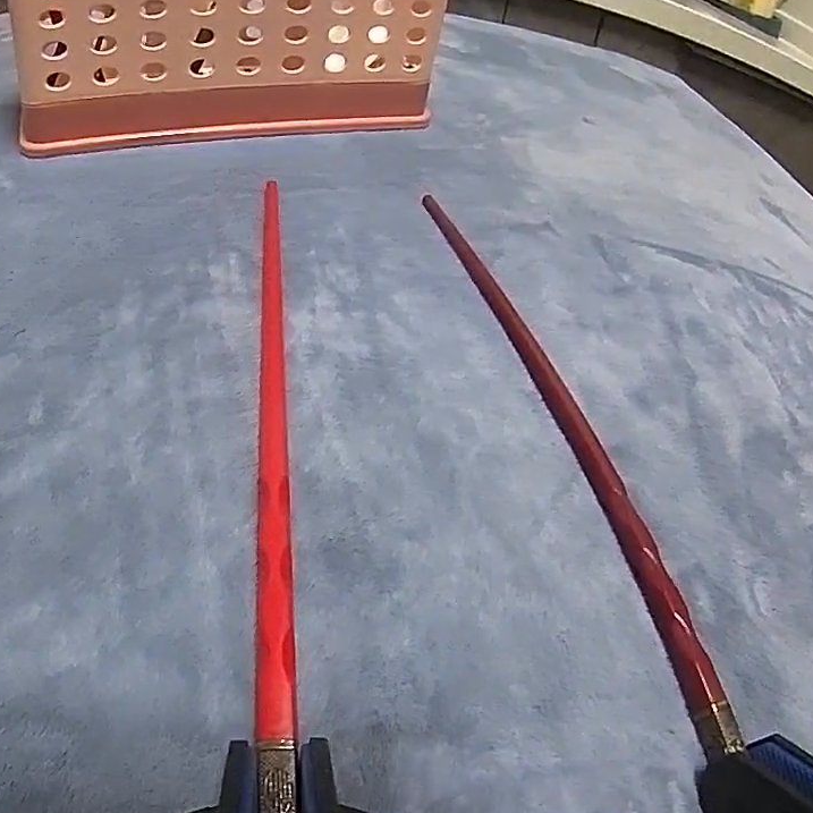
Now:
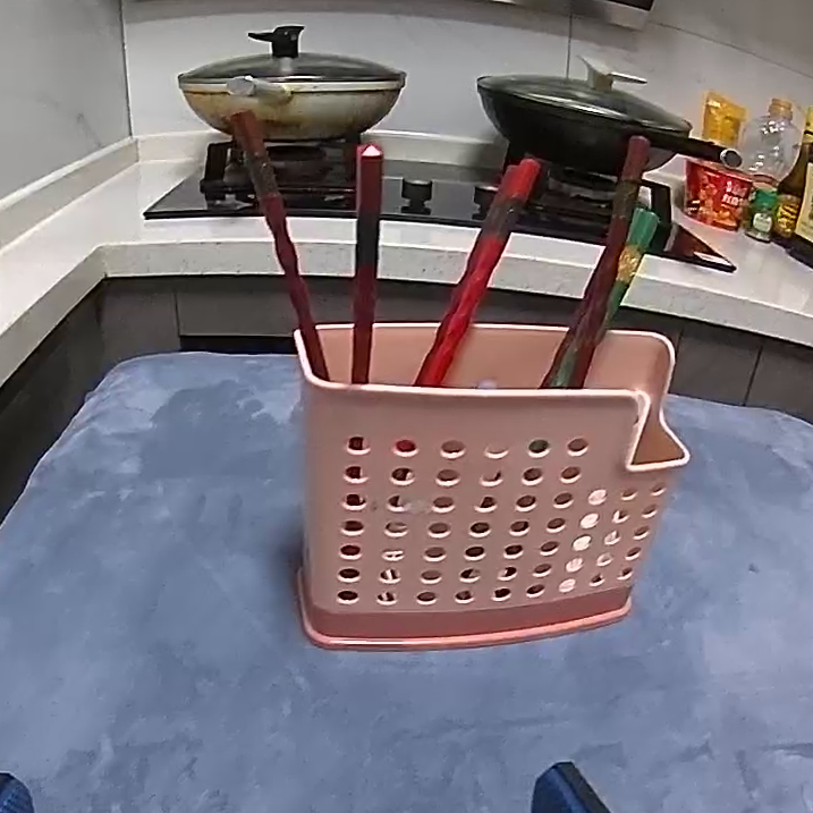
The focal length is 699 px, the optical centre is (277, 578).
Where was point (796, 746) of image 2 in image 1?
[671, 250]
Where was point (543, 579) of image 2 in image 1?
[301, 50]
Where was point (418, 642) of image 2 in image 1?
[154, 134]
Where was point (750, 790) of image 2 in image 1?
[617, 273]
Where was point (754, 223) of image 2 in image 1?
out of view
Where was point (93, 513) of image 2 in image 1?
out of view
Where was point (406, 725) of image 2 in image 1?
[131, 196]
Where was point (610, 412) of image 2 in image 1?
out of view
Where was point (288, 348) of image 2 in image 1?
hidden
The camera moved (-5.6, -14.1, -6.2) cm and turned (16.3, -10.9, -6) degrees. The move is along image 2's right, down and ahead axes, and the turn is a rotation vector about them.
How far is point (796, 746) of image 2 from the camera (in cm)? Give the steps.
Same point in image 1: (671, 250)
Lens distortion: too large to triangulate
Depth ≈ 28.9 cm
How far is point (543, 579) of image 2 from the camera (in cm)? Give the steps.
Same point in image 1: (301, 50)
Lens distortion: too large to triangulate
Depth ≈ 32.7 cm
